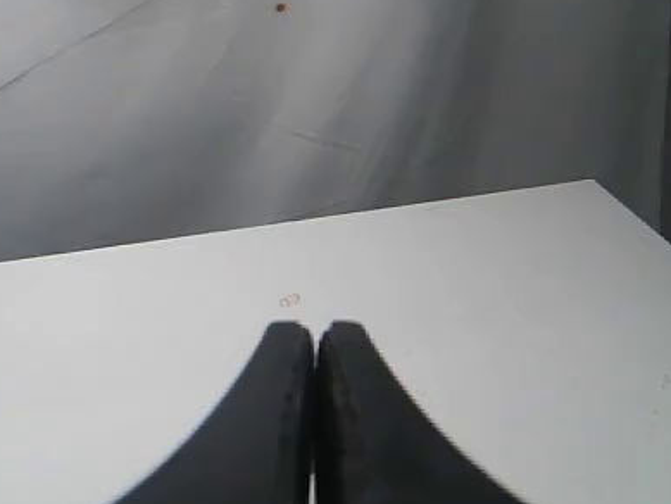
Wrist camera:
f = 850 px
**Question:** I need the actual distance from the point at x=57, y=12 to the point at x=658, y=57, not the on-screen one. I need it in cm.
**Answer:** About 65.1 cm, straight-line.

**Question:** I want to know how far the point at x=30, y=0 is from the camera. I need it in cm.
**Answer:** 80.0 cm, roughly.

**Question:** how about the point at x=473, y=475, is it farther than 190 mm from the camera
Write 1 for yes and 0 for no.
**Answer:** 0

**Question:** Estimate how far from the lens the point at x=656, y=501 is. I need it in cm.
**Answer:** That's 40.1 cm.

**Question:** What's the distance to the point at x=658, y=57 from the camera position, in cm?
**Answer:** Close to 96.1 cm.

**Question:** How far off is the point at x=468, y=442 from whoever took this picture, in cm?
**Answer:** That's 44.4 cm.

